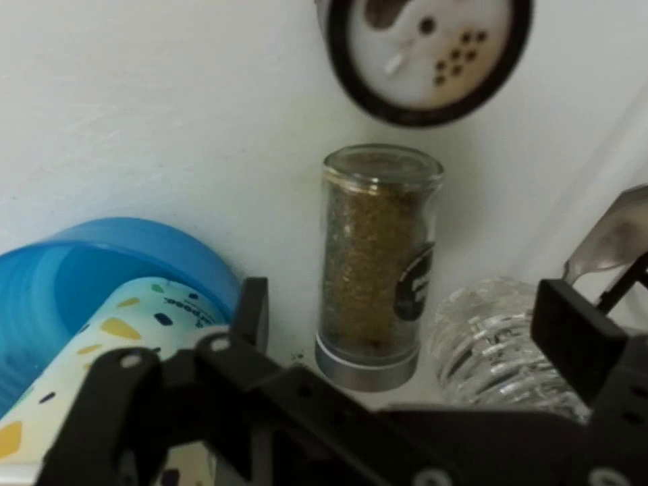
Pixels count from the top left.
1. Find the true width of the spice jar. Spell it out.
Four centimetres.
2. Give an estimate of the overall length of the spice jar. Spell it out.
Nine centimetres.
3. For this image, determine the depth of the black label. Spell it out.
Seventeen centimetres.
